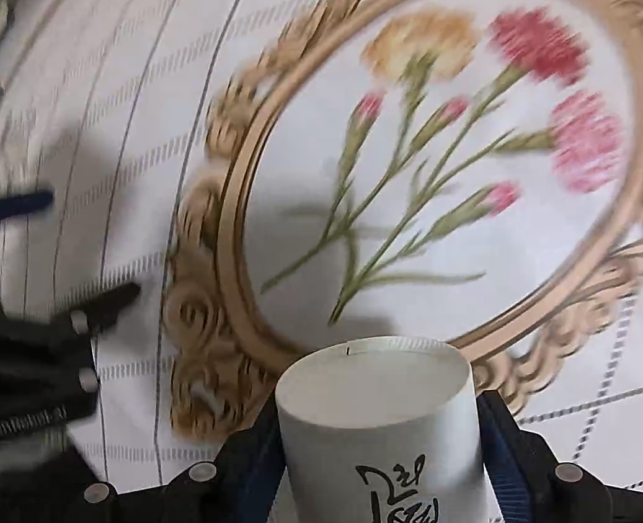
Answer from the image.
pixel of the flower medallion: 449,157
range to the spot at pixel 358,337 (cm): 19
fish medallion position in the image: Fish medallion not visible
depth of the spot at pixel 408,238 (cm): 18
